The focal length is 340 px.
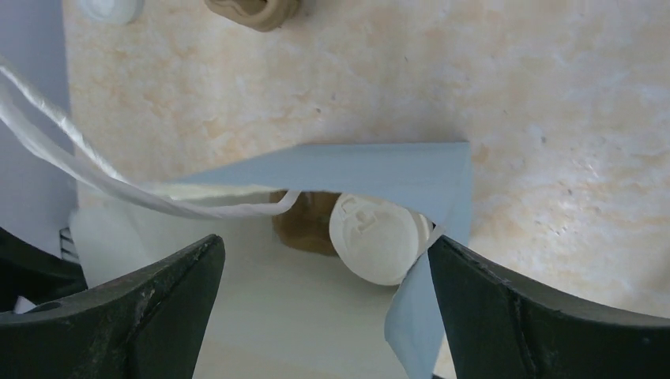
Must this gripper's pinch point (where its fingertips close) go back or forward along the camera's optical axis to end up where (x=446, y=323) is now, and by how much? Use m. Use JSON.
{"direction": "back", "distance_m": 0.022}

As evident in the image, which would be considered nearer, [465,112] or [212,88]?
[465,112]

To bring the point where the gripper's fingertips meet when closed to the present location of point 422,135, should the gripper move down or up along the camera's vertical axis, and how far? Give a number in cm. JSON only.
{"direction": "up", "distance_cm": 8.2}

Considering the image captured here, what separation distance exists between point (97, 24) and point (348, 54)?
429mm

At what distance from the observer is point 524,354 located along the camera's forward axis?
7.6cm

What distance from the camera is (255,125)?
0.453m

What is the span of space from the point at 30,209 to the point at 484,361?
2.680ft

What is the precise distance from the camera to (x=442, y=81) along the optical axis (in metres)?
0.350

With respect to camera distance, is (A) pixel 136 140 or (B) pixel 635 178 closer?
(B) pixel 635 178

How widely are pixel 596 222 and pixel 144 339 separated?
1.248 ft

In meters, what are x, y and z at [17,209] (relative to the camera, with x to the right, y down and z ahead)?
(-0.580, 0.032, 0.616)

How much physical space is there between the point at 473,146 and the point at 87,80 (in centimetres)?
61.6

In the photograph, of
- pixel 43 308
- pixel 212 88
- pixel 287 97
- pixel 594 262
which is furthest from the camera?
pixel 212 88

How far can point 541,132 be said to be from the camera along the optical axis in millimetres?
325

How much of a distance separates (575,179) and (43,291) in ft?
1.424

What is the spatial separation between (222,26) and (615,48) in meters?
0.426

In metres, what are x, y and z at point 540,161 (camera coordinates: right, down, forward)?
(0.200, -0.030, 0.331)

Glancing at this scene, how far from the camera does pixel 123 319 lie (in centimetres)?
7.6

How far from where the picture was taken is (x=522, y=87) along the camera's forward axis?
32.3 centimetres

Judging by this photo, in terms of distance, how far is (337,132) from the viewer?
1.339 feet

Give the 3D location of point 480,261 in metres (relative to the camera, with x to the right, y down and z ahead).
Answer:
(0.046, 0.022, 0.108)

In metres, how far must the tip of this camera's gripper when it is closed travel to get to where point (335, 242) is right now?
0.147

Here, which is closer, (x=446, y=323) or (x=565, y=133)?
(x=446, y=323)

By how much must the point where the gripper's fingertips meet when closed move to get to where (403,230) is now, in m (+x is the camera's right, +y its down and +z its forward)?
(0.056, 0.009, 0.113)

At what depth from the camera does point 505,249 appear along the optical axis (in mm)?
360

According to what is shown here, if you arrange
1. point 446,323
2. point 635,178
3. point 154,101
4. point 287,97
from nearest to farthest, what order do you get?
1. point 446,323
2. point 635,178
3. point 287,97
4. point 154,101

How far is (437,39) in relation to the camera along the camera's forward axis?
345 millimetres
